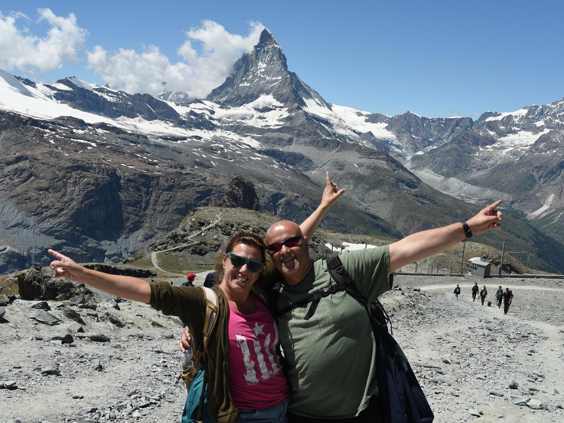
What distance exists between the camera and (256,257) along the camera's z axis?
560 cm

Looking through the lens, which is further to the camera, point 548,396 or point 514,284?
point 514,284

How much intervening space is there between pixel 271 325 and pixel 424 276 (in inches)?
2604

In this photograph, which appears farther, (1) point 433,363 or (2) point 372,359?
(1) point 433,363

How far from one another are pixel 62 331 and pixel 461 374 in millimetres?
15010

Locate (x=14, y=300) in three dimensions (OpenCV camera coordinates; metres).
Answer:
(-11.83, 3.95, 21.73)

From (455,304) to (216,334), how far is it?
132ft

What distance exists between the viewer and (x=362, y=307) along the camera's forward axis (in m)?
5.60

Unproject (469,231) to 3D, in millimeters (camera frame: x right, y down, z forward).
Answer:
(2091, 229, 5433)

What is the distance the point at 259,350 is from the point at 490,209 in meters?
3.00

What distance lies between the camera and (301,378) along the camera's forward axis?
18.3 ft

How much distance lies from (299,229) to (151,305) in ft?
6.37

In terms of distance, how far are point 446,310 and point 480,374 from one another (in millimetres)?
20361

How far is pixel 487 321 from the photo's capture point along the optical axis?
3305 cm

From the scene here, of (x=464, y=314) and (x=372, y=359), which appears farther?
(x=464, y=314)

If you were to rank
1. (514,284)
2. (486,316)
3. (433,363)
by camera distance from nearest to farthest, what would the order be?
(433,363) → (486,316) → (514,284)

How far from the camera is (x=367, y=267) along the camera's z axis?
5598 mm

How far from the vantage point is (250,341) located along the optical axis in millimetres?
5319

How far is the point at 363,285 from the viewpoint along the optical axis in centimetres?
560

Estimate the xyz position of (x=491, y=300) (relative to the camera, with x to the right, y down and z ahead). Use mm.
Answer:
(20467, 8706, 47528)

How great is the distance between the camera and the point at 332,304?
5.57m

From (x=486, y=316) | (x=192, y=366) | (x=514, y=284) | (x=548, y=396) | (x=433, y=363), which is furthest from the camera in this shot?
(x=514, y=284)

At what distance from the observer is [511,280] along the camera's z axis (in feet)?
214
